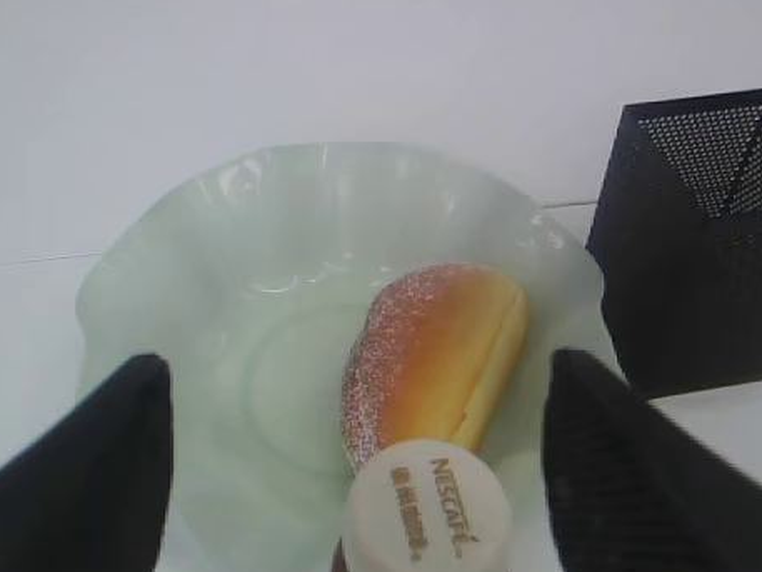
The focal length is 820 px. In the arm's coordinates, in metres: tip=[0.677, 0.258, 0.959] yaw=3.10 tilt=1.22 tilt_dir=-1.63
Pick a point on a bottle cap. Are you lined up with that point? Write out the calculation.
Bottle cap: at (431, 512)
Going straight down, the gripper lands at: (348, 557)
Gap right in the picture ~ 0.015 m
Gap up in the picture ~ 0.007 m
Picture right, in the arm's axes = (cos(yaw), sin(yaw)) = (cos(3.10), sin(3.10)) = (-0.999, 0.042)
Picture up, in the arm's axes = (-sin(yaw), cos(yaw)) = (-0.042, -0.999)
Move = gap right * picture right + gap up * picture up = 0.015 * (-0.999, 0.042) + 0.007 * (-0.042, -0.999) = (-0.015, -0.006) m
Target = tip + move = (0.677, 0.258) + (-0.015, -0.006) = (0.662, 0.252) m
Length of the move = sqrt((-0.015)**2 + (-0.006)**2) = 0.016 m
Lined up (within 0.02 m)? 0.016 < 0.02, so yes
